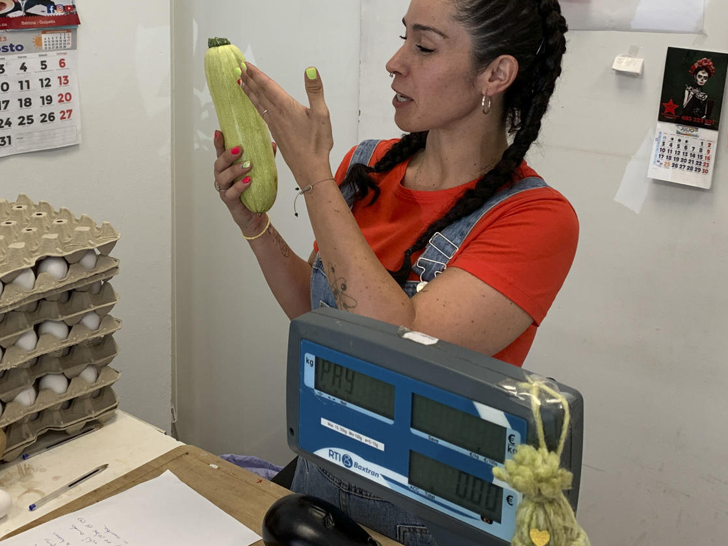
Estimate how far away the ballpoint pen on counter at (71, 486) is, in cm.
131.2
